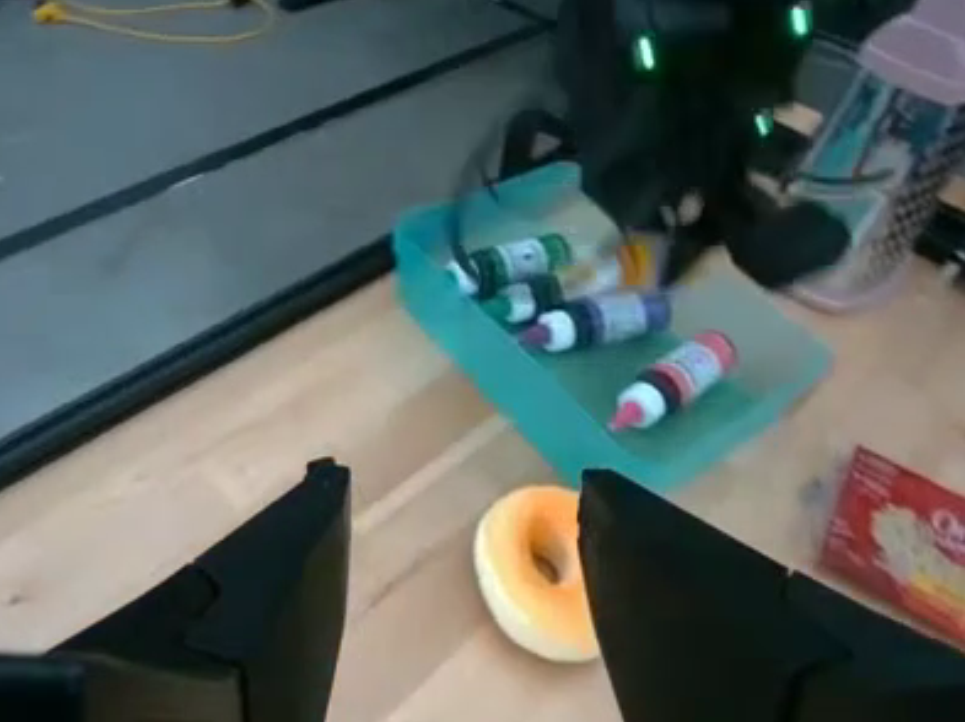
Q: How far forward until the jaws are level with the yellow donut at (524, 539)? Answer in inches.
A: 11.0 in along the approach axis.
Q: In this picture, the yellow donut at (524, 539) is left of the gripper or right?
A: For the yellow donut at (524, 539), it's right.
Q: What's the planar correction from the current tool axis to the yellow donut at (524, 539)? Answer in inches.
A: It's 2.5 in right and 7.2 in down.
